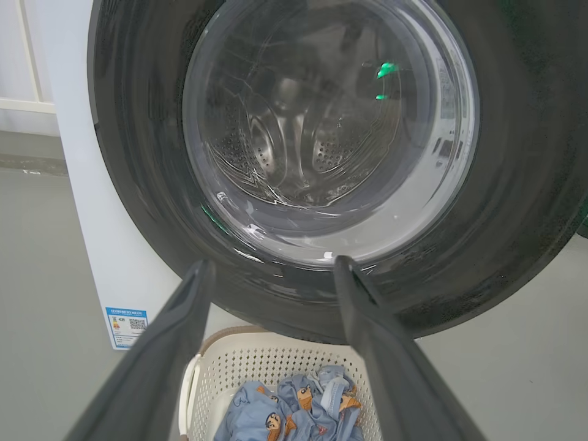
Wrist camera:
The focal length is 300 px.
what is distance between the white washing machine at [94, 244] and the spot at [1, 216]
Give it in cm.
68.6 centimeters.
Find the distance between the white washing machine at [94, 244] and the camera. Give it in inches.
15.9 inches.
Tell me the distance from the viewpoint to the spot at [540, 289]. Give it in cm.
95.5 centimeters.
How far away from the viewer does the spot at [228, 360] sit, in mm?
490 millimeters.
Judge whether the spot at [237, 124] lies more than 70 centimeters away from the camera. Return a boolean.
False
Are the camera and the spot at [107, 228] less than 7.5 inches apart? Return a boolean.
False
